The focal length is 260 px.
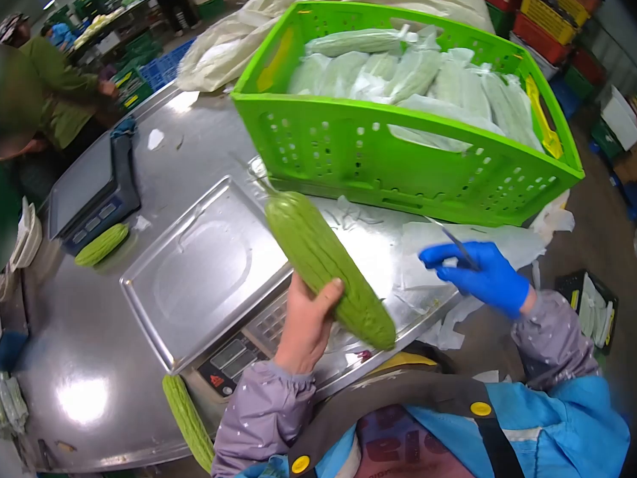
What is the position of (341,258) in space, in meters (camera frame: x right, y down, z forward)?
(0.024, 0.021, 0.280)

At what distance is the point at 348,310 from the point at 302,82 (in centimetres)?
46.6

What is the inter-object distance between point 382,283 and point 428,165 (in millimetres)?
248

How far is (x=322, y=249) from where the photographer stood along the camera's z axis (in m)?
0.26

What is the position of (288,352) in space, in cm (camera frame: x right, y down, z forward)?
(-3.2, 12.6, 27.3)

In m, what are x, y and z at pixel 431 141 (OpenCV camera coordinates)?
(0.195, -0.165, 0.401)

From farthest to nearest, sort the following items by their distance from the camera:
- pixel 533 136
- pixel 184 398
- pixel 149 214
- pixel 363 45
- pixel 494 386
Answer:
pixel 149 214
pixel 363 45
pixel 184 398
pixel 533 136
pixel 494 386

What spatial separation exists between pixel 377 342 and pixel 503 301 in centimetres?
17.2

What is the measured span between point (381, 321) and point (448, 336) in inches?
40.15

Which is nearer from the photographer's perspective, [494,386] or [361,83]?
[494,386]

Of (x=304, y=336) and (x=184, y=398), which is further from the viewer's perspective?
(x=184, y=398)

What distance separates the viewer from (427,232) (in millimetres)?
540

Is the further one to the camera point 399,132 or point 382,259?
point 382,259

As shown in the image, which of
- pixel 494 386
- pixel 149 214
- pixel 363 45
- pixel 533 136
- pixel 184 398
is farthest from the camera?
pixel 149 214

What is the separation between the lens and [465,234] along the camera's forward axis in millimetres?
530

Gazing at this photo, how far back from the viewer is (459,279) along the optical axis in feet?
0.88

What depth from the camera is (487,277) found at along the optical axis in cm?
25.3

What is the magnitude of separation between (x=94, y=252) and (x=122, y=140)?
37.5 centimetres

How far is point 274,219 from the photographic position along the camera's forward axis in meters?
0.25

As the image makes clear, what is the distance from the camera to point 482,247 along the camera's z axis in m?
0.26

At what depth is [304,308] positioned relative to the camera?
0.28 m

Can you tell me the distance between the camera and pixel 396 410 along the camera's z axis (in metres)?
0.24

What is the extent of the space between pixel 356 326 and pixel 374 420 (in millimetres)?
117
